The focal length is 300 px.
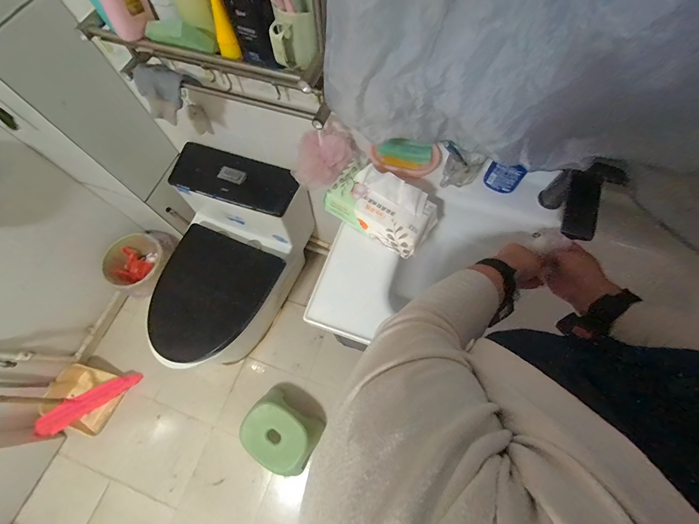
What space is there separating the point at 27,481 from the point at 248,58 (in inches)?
70.72

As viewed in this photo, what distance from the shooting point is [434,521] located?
0.12 m

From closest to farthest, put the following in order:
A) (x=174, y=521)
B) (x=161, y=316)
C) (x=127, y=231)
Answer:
1. (x=161, y=316)
2. (x=174, y=521)
3. (x=127, y=231)

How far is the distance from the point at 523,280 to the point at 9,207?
155.1cm

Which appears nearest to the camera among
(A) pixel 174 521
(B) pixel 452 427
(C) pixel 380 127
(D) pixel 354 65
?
(B) pixel 452 427

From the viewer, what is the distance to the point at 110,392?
50.52 inches

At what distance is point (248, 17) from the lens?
1.545 feet

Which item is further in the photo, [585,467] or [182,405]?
[182,405]

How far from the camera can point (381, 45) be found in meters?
0.39

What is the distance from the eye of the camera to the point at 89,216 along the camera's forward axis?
4.155ft

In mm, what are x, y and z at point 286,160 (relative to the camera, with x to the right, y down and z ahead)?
(-207, -330, 987)

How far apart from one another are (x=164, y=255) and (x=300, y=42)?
1.19 m

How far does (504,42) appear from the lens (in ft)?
1.15

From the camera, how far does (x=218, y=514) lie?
1.25m

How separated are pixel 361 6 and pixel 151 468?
1706 mm

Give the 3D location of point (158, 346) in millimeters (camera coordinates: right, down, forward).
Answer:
(-628, 278, 996)

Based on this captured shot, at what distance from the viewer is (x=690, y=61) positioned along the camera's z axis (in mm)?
288

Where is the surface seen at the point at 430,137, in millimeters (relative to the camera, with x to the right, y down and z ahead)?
(145, -223, 542)

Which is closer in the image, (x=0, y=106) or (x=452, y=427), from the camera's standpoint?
(x=452, y=427)

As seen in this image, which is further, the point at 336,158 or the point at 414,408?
the point at 336,158

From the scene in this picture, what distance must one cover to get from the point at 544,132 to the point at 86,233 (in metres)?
1.65

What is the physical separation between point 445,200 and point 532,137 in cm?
24.1

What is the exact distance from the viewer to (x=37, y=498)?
4.019ft
